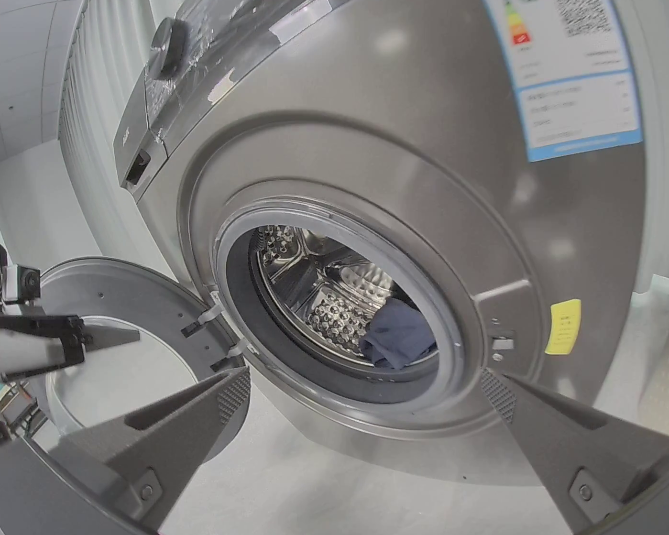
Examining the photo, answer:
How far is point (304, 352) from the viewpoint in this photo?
437 millimetres

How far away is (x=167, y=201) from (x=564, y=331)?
44.1 cm

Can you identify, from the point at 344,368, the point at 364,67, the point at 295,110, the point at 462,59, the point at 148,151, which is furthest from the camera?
the point at 344,368

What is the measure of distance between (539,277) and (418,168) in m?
0.10

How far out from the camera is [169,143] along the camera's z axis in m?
0.22

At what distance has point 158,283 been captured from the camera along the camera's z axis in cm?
33.5

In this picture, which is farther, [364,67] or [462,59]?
[364,67]

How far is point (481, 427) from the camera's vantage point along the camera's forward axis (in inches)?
9.52

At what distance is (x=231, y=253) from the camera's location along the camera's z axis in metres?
0.29

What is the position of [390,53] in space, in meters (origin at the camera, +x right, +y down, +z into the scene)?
(0.027, -0.111, 0.099)

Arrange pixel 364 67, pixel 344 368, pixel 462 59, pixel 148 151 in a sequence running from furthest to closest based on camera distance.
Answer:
pixel 344 368 → pixel 148 151 → pixel 364 67 → pixel 462 59

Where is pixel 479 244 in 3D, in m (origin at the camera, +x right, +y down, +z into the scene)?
(0.091, -0.013, 0.139)

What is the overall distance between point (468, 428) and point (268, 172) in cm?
36.2

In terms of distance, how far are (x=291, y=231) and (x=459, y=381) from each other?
514mm

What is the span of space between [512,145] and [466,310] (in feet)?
0.40

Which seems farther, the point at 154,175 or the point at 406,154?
the point at 154,175

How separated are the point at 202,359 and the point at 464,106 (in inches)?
17.88

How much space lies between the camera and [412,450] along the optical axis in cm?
36.0

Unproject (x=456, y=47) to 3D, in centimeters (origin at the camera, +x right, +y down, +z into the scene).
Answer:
(5.6, -10.5, 8.2)

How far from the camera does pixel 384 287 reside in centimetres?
58.7

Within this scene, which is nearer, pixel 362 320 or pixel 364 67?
pixel 364 67

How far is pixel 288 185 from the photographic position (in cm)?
19.3

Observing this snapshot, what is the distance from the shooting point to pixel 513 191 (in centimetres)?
10.9
